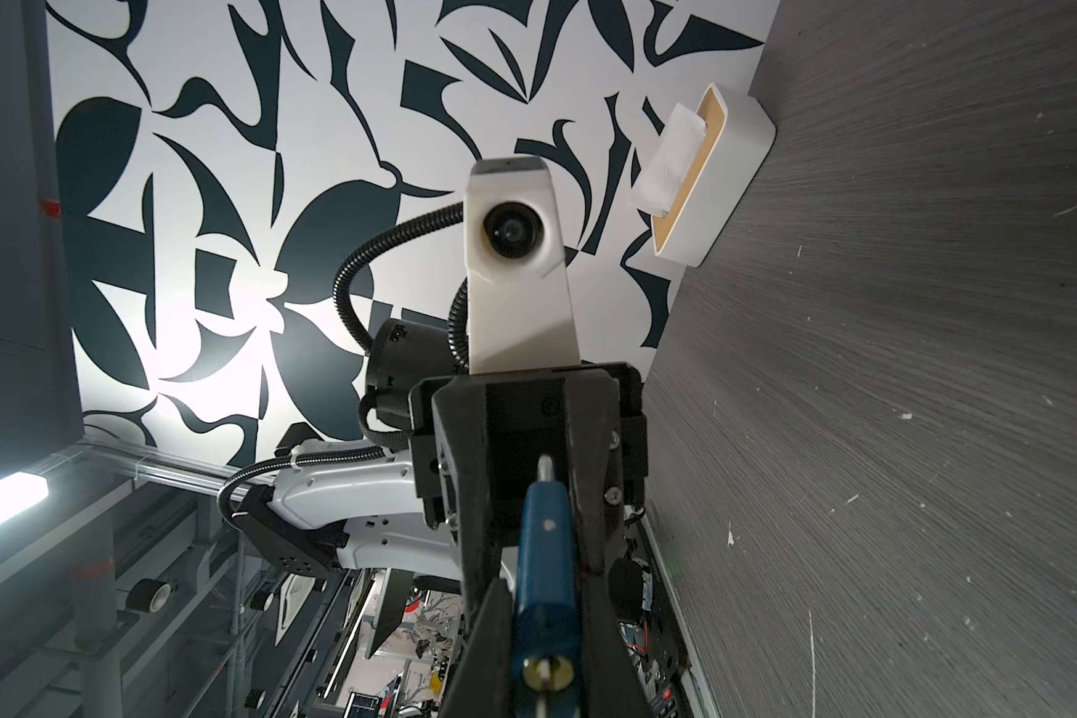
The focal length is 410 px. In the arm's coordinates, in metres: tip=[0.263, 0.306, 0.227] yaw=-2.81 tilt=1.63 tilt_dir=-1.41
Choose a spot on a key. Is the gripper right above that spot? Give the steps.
Key: at (543, 675)
Spot straight below the gripper: right of the picture
Error right in the picture: about 0.009 m, ignoring height (the point only appears left of the landing spot because of the viewpoint)
Error up in the picture: about -0.024 m
Picture right, in the arm's axes = (cos(yaw), sin(yaw)) = (cos(-2.81), sin(-2.81)) = (-0.946, -0.326)
Picture up, in the arm's axes = (-sin(yaw), cos(yaw)) = (0.326, -0.946)
Move = error right * picture right + error up * picture up = 0.009 * (-0.946, -0.326) + (-0.024) * (0.326, -0.946) = (-0.016, 0.020) m
New position = tip + move = (0.263, 0.306) + (-0.016, 0.020) = (0.247, 0.326) m
Distance to move = sqrt((-0.016)^2 + 0.020^2) = 0.026 m
Lined up (within 0.02 m)? 0.026 >= 0.02, so no
